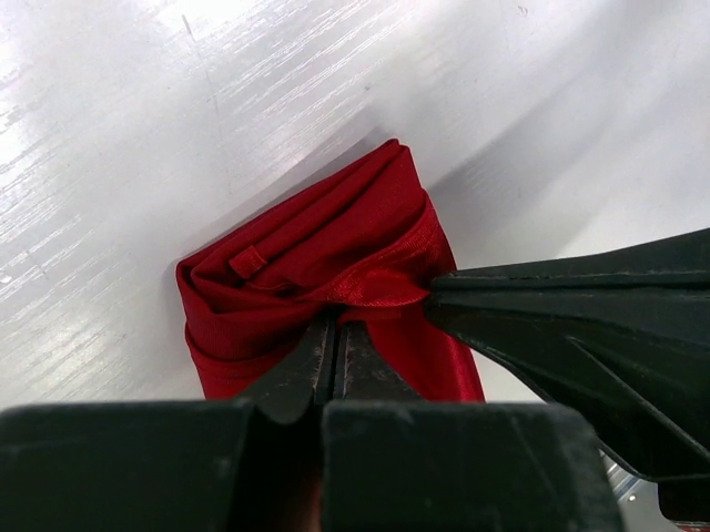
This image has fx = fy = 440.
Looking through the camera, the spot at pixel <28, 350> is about 11.5 cm away.
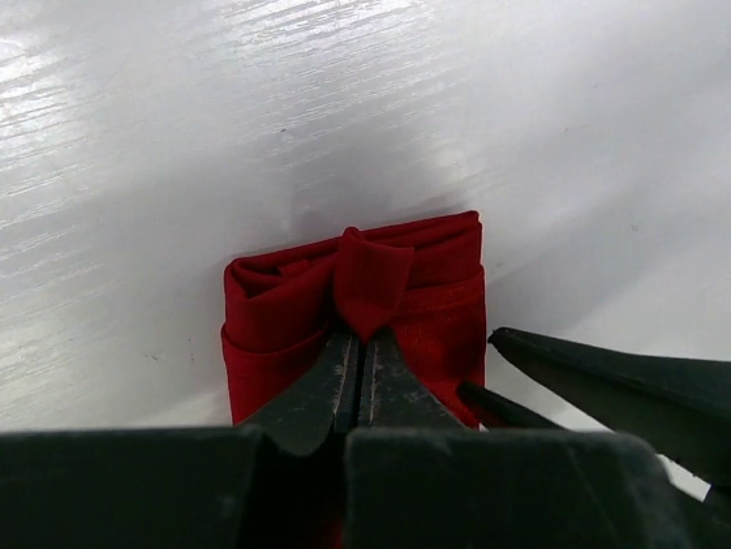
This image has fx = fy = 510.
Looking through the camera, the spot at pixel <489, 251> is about 16.8 cm away.
